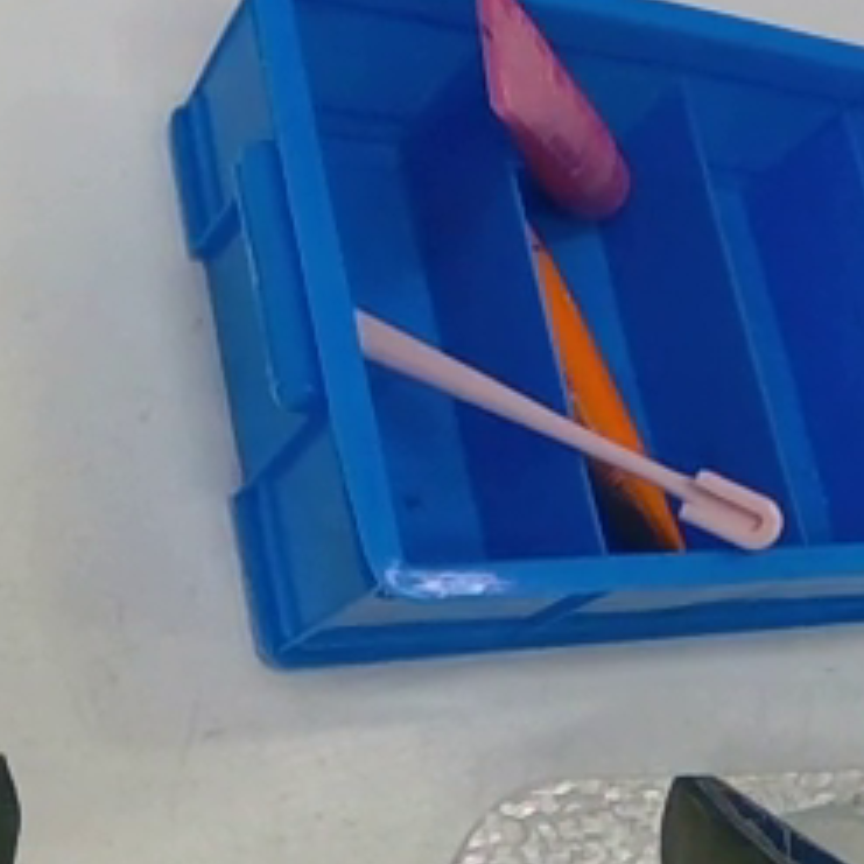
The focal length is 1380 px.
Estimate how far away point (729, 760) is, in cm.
48.3
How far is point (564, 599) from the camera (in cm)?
37.2
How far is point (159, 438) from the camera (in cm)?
41.4
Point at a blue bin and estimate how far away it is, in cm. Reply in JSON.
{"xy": [841, 295], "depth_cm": 52.0}
